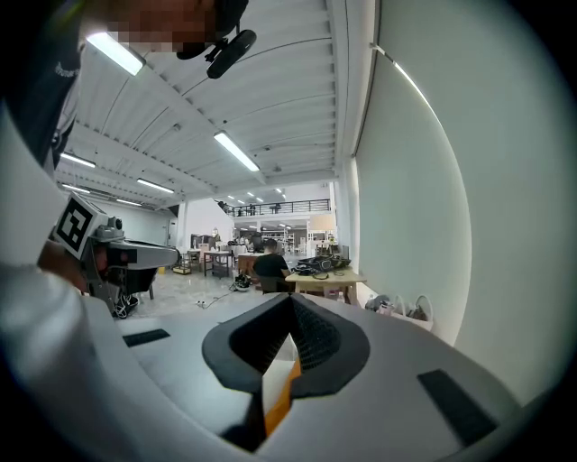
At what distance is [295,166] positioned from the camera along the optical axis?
121.64 inches

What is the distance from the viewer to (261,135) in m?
2.021

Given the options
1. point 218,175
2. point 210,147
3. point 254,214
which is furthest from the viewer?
point 254,214

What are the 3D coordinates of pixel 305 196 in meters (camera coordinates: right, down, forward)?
(0.562, -1.056, 4.637)

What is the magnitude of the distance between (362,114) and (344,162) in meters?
0.962

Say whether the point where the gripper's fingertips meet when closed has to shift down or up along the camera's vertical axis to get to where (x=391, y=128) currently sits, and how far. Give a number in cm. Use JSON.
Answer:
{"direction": "up", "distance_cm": 81.4}

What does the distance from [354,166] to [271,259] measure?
195.8 centimetres

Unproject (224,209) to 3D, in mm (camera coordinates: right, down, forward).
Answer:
(-2277, -597, 4516)

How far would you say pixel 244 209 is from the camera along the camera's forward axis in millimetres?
4512

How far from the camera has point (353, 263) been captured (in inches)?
77.84

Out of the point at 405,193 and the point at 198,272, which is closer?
the point at 405,193

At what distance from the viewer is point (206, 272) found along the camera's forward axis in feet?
12.181

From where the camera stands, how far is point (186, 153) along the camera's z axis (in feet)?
7.327

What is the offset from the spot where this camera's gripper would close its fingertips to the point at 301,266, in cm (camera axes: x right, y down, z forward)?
(15.3, 40.9, 143.5)

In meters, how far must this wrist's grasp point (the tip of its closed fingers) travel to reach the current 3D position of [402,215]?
1.135

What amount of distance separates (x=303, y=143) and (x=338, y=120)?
2.761 feet

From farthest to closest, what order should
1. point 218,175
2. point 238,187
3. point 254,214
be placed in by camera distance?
point 254,214 > point 238,187 > point 218,175

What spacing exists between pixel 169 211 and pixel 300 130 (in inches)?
220.19

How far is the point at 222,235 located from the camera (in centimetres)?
441.2

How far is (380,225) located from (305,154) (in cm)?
206.9

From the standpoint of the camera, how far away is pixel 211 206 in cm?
432.8

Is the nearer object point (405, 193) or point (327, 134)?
point (405, 193)

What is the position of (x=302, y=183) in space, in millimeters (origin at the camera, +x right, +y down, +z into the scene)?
(349, -1114, 3425)

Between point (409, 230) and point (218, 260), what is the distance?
4.412 metres

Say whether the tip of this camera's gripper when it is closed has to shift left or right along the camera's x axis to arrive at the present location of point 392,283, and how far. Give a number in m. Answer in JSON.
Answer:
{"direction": "right", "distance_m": 0.912}

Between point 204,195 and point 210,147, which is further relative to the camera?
point 204,195

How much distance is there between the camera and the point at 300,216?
4499 mm
